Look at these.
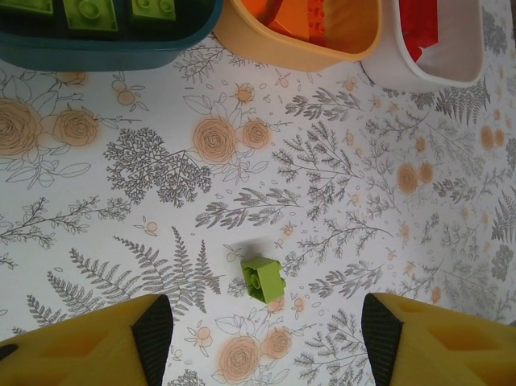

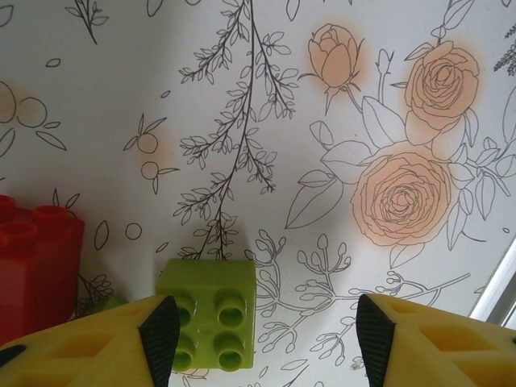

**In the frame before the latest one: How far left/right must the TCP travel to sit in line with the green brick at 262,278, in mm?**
1 millimeter to the left.

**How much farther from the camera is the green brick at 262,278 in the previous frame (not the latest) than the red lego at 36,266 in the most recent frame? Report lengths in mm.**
173 millimeters.

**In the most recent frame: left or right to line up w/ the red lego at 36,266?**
Left.

